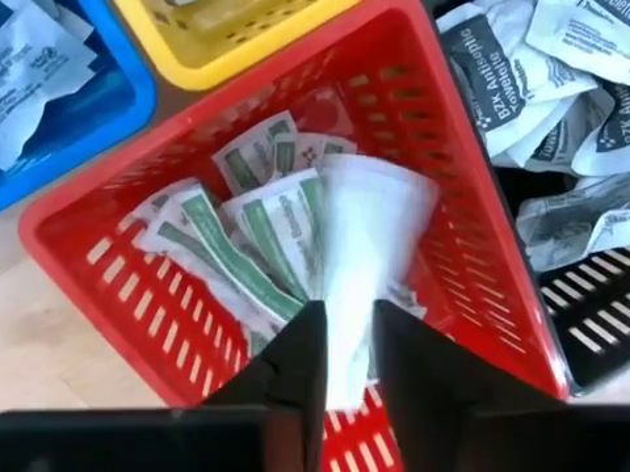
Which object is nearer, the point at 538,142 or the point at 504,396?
the point at 504,396

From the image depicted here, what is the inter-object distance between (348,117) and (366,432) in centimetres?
12.8

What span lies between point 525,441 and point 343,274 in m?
0.089

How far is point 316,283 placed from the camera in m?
0.133

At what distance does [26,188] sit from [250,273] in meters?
0.063

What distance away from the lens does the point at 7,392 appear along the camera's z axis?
0.170 m

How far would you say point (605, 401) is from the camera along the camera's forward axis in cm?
24.0

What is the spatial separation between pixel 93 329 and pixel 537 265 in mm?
175

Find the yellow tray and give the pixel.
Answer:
(238,38)

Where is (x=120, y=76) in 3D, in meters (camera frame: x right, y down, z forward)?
(-0.064, -0.053, 0.138)

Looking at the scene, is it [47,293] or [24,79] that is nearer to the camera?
[24,79]

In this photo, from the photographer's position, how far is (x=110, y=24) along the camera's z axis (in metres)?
0.089

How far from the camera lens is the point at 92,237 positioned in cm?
12.0

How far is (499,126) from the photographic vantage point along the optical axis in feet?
0.448

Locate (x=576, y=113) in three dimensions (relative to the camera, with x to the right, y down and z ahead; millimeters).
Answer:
(93, -44, 152)

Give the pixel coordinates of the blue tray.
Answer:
(80, 112)

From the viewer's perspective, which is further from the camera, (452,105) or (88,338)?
(88,338)

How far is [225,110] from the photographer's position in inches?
3.93

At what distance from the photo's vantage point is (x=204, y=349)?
0.489ft

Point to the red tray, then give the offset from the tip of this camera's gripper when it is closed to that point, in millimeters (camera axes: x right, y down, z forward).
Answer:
(99, 262), offset (-69, -13, 9)

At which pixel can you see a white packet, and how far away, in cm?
(372, 224), 12.6 cm
